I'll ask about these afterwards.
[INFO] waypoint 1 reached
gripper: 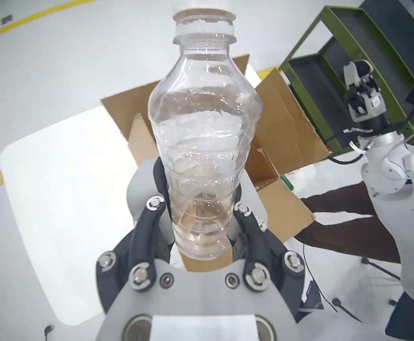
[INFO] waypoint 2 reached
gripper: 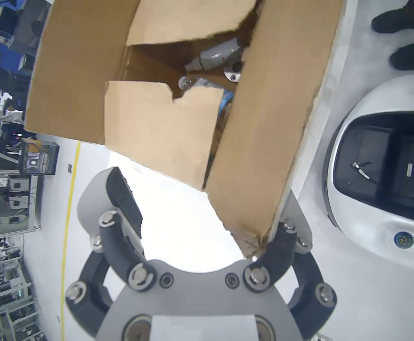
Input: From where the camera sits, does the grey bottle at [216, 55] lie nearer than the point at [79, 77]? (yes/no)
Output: No.
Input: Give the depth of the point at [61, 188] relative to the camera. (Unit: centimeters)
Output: 213.0
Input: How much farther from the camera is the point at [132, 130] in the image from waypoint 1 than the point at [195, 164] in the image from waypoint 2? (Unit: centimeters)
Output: 10.4
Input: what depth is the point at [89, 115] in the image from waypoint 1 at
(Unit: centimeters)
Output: 50.4
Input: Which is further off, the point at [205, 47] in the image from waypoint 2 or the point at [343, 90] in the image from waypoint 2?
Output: point at [343, 90] in the image from waypoint 2
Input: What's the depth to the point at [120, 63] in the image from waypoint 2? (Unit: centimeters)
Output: 27.4
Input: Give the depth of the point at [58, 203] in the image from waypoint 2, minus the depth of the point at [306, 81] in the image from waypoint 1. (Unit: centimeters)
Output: 125.0
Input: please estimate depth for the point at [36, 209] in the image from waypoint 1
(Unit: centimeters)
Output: 42.3
